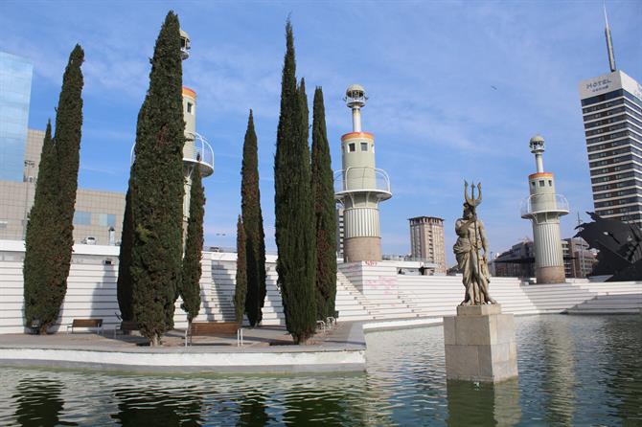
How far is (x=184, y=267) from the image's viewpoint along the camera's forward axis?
21.1 m

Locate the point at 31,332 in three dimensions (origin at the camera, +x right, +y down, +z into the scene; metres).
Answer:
(-11.77, 4.85, 19.50)

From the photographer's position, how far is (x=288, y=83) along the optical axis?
623 inches

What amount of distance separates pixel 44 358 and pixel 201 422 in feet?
26.2

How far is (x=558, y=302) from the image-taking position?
40.6 meters

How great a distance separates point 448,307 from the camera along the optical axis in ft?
118

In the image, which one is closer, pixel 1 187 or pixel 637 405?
pixel 637 405

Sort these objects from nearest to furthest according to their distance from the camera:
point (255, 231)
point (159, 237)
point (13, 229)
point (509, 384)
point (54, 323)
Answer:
point (509, 384) < point (159, 237) < point (54, 323) < point (255, 231) < point (13, 229)

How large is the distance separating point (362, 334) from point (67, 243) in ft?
41.3

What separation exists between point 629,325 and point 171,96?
76.6ft

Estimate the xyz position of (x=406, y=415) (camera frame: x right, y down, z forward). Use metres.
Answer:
(1.33, 3.14, 7.45)

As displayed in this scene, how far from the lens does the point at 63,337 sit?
17.5 metres

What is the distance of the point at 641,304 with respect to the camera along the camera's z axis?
1341 inches

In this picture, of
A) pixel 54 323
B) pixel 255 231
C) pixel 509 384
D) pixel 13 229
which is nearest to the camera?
pixel 509 384

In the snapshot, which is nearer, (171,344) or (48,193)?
(171,344)

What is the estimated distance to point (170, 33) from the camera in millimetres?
15664

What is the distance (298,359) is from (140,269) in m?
5.89

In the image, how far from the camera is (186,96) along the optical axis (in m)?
29.6

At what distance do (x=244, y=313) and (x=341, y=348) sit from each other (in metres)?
13.3

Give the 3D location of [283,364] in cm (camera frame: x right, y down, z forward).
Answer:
(-90, 359, 1141)

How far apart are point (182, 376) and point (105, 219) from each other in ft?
157

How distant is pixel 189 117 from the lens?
96.5ft

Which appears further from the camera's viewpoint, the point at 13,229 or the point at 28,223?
the point at 13,229
